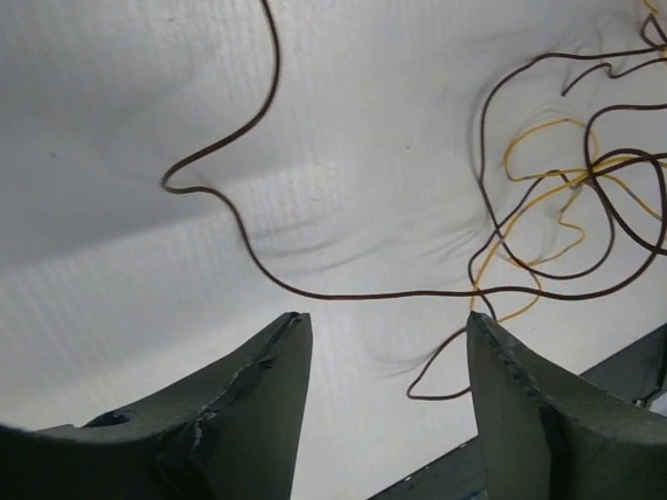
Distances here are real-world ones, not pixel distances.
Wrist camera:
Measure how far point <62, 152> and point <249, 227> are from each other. 6.4 cm.
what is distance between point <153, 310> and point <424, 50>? 14.3 cm.
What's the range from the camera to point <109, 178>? 17.1 cm.
